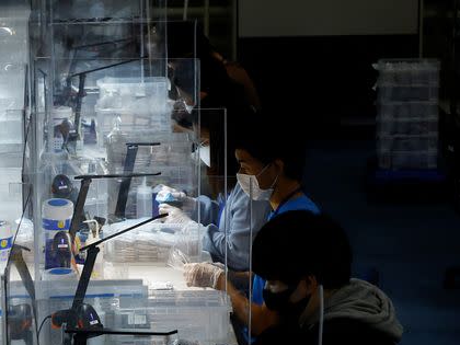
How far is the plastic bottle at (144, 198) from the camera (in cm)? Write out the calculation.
Edges: (145, 178), (146, 217)
Real size ~ 15.4 cm
Size in pixels = sqrt((146 - 145)**2 + (217 - 178)**2) = 39 px
Focal length ~ 1240 px
Depth = focal length * real size / size in pixels = 1240 * 15.4 / 39 = 489.6 cm
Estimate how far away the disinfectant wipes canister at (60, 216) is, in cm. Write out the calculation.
Edges: (58, 198), (58, 230)
Real size ~ 12.2 cm
Size in pixels = 230 - 198 = 32 px
Depth = focal length * real size / size in pixels = 1240 * 12.2 / 32 = 472.8 cm
